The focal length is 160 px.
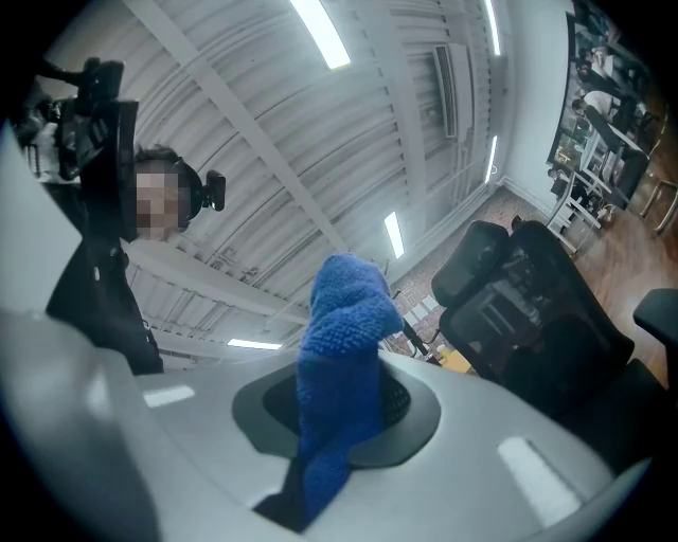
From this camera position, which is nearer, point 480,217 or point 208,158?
point 208,158

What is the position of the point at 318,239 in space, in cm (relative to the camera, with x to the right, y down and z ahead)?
(-33.5, -40.8, 227.8)

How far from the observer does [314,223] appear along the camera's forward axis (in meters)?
2.067

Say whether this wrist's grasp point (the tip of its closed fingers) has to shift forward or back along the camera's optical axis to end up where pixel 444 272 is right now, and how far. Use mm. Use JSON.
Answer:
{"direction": "forward", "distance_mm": 456}

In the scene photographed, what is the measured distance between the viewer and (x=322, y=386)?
0.064 metres

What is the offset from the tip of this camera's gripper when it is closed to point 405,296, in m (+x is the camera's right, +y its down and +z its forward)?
(1.343, 0.556, 3.106)

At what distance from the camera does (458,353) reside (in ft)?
3.692

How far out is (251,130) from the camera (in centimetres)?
94.2

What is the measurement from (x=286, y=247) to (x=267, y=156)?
1.183m

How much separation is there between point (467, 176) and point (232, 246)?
4.248m

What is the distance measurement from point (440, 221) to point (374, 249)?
61.55 inches

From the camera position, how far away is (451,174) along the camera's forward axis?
2.433m

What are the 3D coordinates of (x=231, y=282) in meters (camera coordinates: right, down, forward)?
(-1.528, 0.196, 1.969)

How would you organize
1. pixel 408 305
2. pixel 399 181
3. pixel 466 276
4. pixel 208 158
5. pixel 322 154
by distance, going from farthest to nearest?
1. pixel 408 305
2. pixel 399 181
3. pixel 322 154
4. pixel 208 158
5. pixel 466 276

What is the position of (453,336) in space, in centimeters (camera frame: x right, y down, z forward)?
(41.8, 25.4, 49.9)

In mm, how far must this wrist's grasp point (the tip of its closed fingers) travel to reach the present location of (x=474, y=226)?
596

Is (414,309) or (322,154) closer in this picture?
(322,154)

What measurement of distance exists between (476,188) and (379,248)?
2.723 metres

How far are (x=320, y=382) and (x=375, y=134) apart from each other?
2.288m

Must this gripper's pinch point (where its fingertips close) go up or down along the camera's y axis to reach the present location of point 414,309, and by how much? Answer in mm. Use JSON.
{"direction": "down", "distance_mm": 788}

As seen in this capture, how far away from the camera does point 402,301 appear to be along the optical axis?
126.17 inches

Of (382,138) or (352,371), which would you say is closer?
(352,371)

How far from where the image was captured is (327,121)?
1281 mm

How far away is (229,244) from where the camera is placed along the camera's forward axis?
1.674m

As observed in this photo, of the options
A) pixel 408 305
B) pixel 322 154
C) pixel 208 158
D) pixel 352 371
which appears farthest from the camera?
pixel 408 305

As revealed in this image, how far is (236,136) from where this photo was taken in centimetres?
102.0

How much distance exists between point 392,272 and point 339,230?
1547mm
